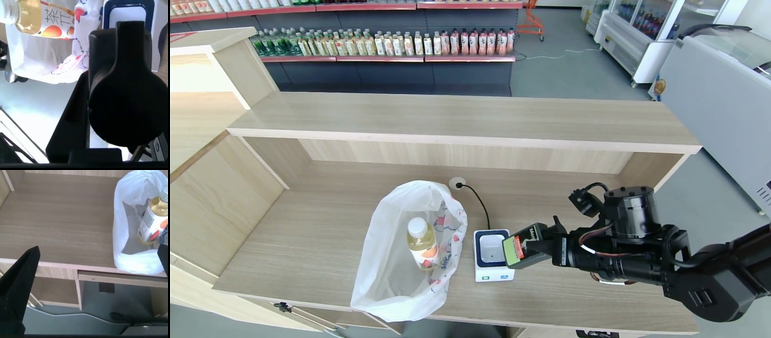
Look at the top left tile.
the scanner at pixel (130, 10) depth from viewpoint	0.22 m
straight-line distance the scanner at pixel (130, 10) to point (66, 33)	0.15 m
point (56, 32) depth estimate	0.31 m
